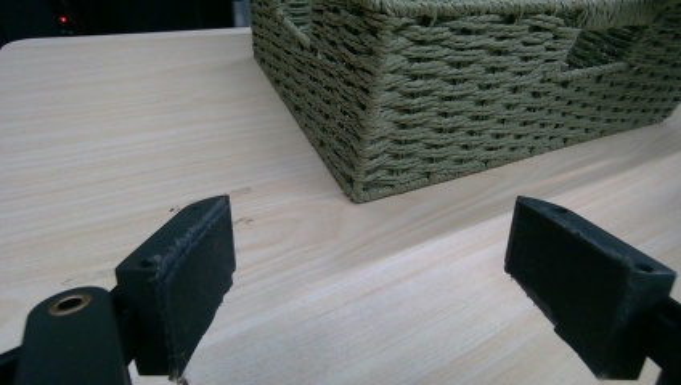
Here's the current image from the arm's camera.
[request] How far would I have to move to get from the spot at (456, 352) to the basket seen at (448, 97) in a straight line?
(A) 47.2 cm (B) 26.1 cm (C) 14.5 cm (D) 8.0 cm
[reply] (C)
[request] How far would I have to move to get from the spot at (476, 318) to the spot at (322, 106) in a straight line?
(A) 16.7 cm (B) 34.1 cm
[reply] (A)
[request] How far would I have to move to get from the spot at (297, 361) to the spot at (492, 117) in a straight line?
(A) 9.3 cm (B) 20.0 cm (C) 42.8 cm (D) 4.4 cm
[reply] (B)
